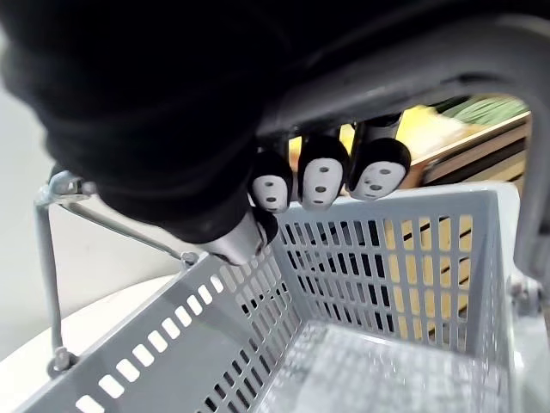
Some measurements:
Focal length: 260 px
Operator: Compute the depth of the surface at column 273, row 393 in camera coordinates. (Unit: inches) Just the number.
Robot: 12.1
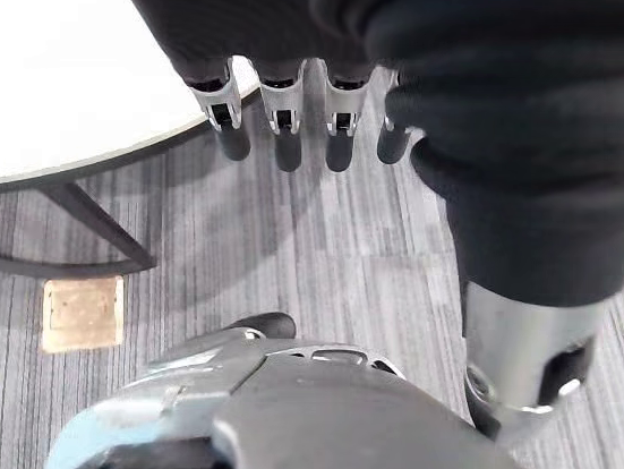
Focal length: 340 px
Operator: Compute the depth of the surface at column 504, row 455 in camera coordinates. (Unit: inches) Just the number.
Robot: 3.0
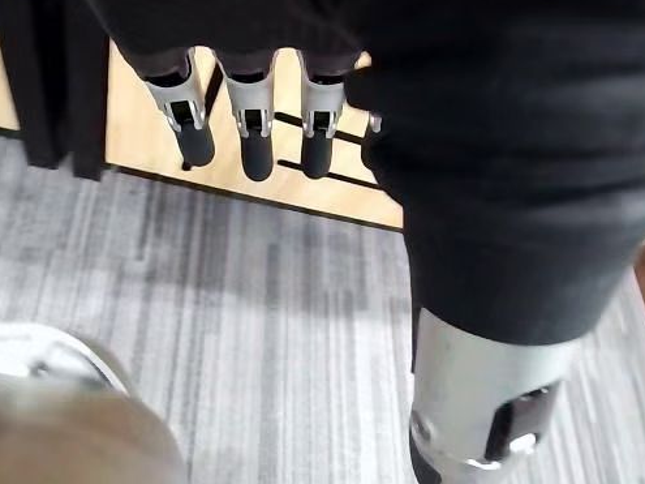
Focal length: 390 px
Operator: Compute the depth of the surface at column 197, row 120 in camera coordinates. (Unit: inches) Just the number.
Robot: 6.0
